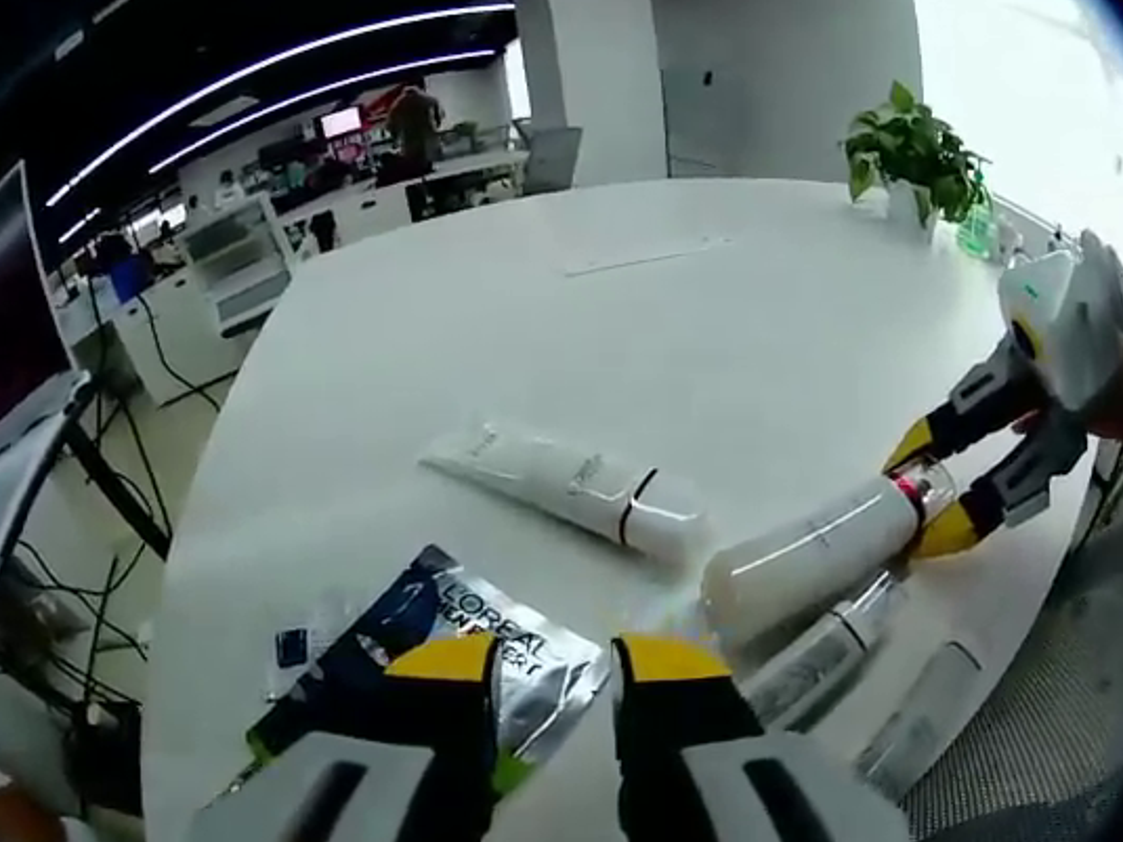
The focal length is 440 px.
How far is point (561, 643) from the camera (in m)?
0.19
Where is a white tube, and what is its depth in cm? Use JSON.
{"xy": [645, 511], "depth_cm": 21.0}
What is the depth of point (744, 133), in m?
2.42
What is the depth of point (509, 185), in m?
2.54
